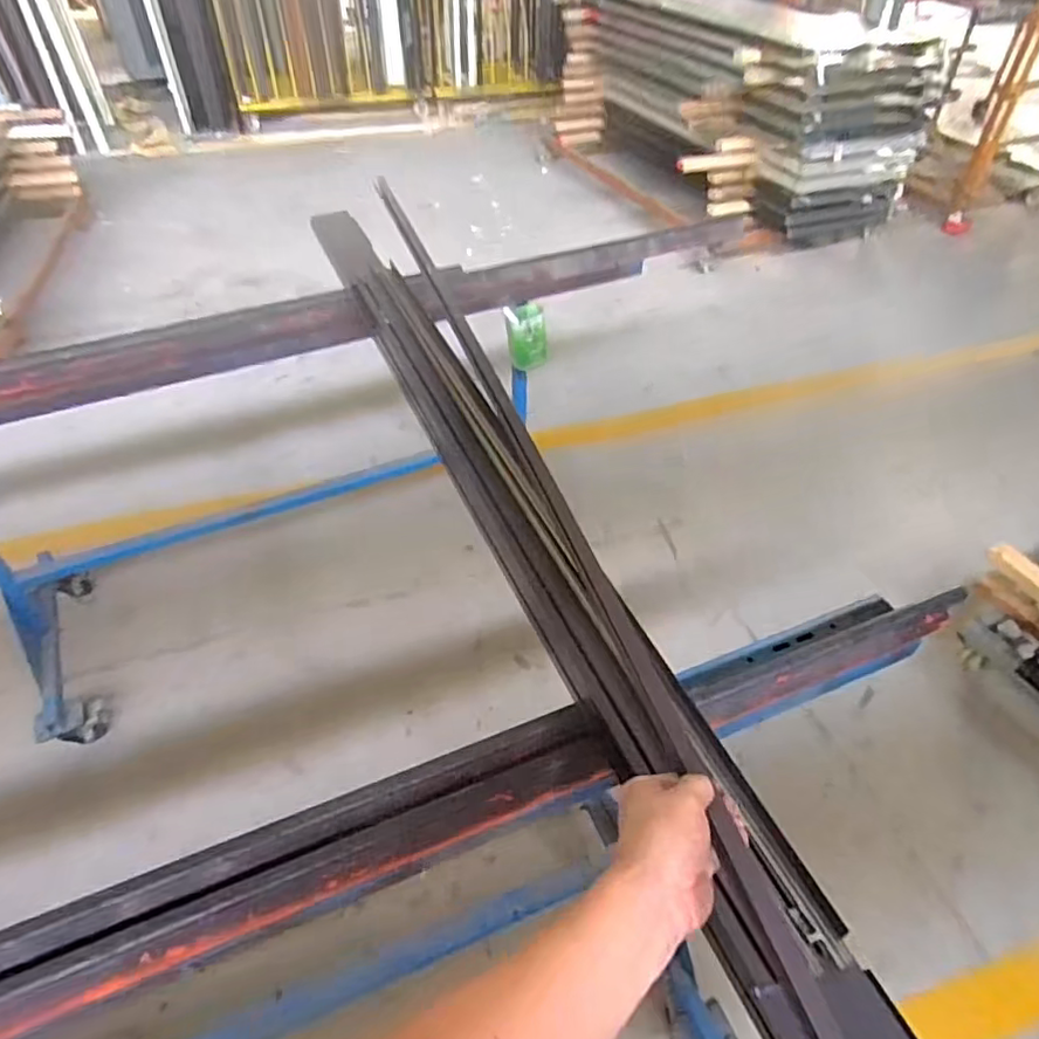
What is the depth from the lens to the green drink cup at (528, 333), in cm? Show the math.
Edges: (522, 304), (532, 369)
Actual size across the view ≈ 16.8 cm
Size in pixels = √((532 - 522)² + (369 - 304)²) = 66 px
Focal length ≈ 690 px
Depth = focal length × actual size / size in pixels = 690 × 16.8 / 66 = 175.6 cm
